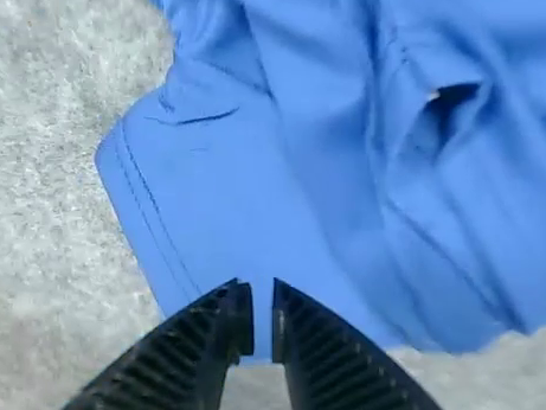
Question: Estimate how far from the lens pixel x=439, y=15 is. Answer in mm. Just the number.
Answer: 149

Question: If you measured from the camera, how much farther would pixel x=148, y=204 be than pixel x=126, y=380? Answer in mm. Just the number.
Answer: 95

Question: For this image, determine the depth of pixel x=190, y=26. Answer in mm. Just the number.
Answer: 163

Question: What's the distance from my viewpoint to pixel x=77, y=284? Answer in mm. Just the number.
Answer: 215

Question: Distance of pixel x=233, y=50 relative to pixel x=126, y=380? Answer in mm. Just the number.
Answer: 106

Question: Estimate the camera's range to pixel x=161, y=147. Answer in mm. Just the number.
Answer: 180

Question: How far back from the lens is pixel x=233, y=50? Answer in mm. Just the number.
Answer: 165

